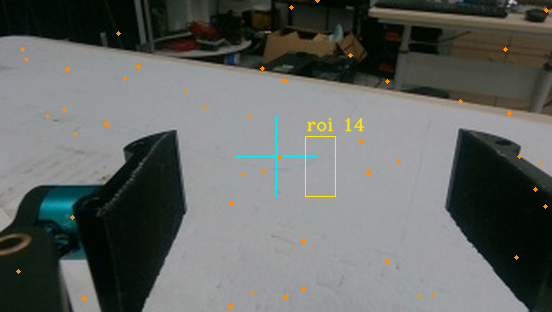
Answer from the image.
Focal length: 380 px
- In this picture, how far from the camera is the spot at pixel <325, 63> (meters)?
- 1.80 m.
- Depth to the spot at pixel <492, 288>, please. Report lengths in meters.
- 0.17 m.
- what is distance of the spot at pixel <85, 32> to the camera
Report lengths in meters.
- 1.39 m.
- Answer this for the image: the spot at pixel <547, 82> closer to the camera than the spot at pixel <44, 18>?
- No.
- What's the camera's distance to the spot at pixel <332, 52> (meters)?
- 2.46 m.
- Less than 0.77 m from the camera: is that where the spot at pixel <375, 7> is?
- No.
